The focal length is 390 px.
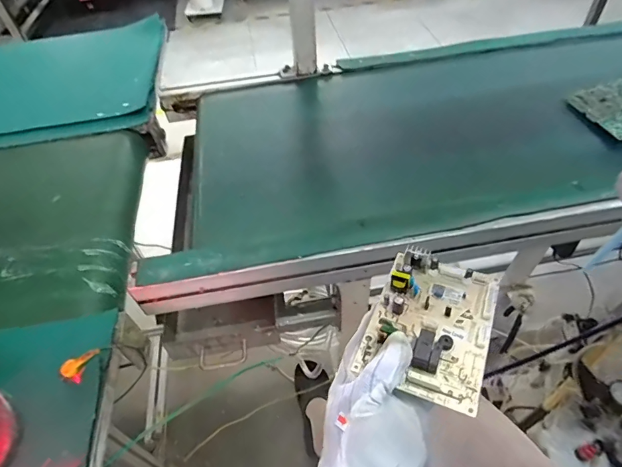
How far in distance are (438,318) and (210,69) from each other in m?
2.390

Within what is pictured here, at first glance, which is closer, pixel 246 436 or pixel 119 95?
pixel 119 95

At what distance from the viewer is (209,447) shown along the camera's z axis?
1.081 m

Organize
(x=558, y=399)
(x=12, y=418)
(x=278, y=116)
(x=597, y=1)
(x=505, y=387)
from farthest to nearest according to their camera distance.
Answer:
1. (x=597, y=1)
2. (x=505, y=387)
3. (x=558, y=399)
4. (x=278, y=116)
5. (x=12, y=418)

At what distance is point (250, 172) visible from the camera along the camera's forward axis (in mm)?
617

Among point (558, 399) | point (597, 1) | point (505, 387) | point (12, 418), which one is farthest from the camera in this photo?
point (597, 1)

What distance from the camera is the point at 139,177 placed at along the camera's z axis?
2.263ft

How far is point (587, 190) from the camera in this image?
51.1cm

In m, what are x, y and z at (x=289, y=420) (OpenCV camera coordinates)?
(-0.060, 0.523, 1.102)

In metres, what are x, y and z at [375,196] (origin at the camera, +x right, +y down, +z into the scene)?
(0.087, -0.050, 0.530)

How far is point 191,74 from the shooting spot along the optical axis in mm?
2395

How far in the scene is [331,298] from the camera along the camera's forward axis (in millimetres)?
569

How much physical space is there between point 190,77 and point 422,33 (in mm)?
1512

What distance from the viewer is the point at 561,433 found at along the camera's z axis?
2.082 feet

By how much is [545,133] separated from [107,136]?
0.749m

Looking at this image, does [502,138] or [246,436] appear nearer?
[502,138]

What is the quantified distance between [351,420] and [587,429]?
0.564m

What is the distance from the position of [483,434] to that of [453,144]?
0.416m

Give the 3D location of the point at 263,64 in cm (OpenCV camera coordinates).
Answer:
(-26.7, -95.4, 221.5)

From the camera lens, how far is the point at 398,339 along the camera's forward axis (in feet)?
1.028

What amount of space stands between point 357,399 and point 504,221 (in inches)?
12.59

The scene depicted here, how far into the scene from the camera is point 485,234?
19.39 inches
